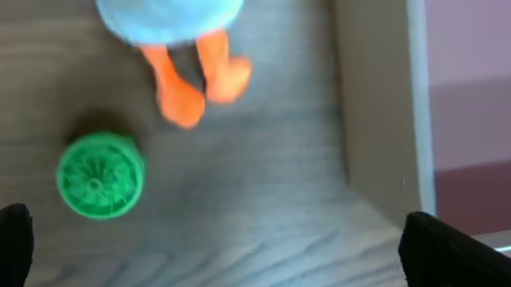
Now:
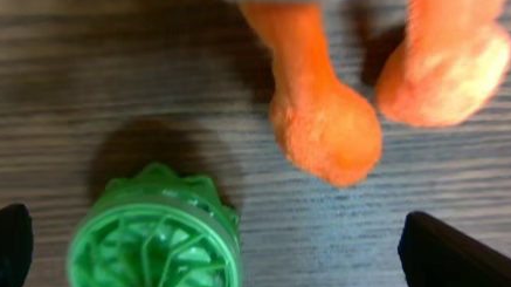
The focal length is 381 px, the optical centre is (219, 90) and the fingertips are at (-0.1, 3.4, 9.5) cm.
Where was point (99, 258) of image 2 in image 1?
[74, 166]
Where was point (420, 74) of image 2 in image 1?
[209, 76]
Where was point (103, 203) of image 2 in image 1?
[77, 141]
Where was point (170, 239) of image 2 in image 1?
[108, 155]
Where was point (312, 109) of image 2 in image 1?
[169, 90]
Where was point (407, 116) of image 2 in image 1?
[212, 96]
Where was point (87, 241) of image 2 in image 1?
[68, 158]
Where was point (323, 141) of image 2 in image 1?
[175, 104]
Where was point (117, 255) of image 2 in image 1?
[83, 165]
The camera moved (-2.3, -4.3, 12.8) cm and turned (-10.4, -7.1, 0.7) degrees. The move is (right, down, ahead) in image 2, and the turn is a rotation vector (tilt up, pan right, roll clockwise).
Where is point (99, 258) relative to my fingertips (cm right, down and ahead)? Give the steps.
Match in image 1: (74, 166)
Lens distortion: small
With the camera's turn undone = (74, 166) rotated by (10.4, 7.1, -0.7) degrees = (129, 96)
Disparity in y = 96 - 258 = -162 px
Pixels from centre = 96 - 90 = 6 px
Depth = (focal length · move down - pixels from centre · move ahead) / disparity = (381 · (-4.3) - 6 · 12.8) / (-162) = (-1638.3 - 76.8) / (-162) = -1715.1 / (-162) = 10.6 cm
Right of the camera = (x - centre x) · depth / focal length = (99 - 219) · 10.6 / 381 = -3.3 cm
Down from the camera = (y - centre y) · depth / focal length = (258 - 90) · 10.6 / 381 = 4.7 cm
Offset = (right, down, depth) - fingertips = (-3.3, 4.7, 10.6) - (-0.1, 3.4, 9.5) = (-3.2, 1.3, 1.1) cm
Would the fingertips close on that exact spot? maybe
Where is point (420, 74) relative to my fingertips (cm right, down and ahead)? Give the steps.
Match in image 1: (209, 76)
Lens distortion: small
With the camera's turn undone = (209, 76) rotated by (10.4, 7.1, -0.7) degrees = (256, 5)
Disparity in x = 256 - 420 = -164 px
Pixels from centre = 256 - 219 = 37 px
Depth = (focal length · move right - pixels from centre · move ahead) / disparity = (381 · (-2.3) - 37 · 12.8) / (-164) = (-876.3 - 473.6) / (-164) = -1349.9 / (-164) = 8.2 cm
Right of the camera = (x - centre x) · depth / focal length = (420 - 219) · 8.2 / 381 = 4.3 cm
Down from the camera = (y - centre y) · depth / focal length = (74 - 90) · 8.2 / 381 = -0.3 cm
Offset = (right, down, depth) - fingertips = (4.3, -0.3, 8.2) - (-0.1, 3.4, 9.5) = (4.4, -3.7, -1.3) cm
Would the fingertips close on that exact spot? no
